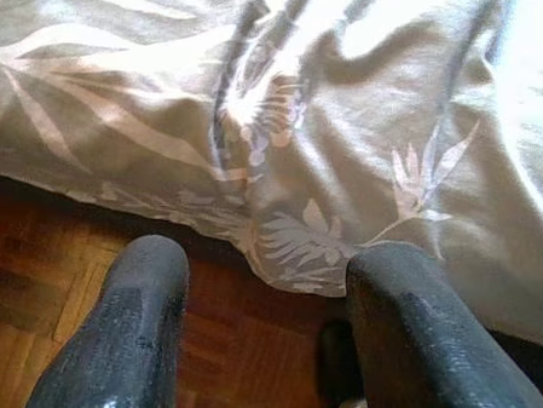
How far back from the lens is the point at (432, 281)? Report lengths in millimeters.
Approximately 79 millimeters.

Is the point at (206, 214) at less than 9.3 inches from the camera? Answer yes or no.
no

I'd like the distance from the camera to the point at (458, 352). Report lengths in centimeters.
I'd say 6.4 centimeters.

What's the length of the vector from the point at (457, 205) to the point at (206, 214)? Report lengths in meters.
Estimated: 0.172 meters.

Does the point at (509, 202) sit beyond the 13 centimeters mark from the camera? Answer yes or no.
yes

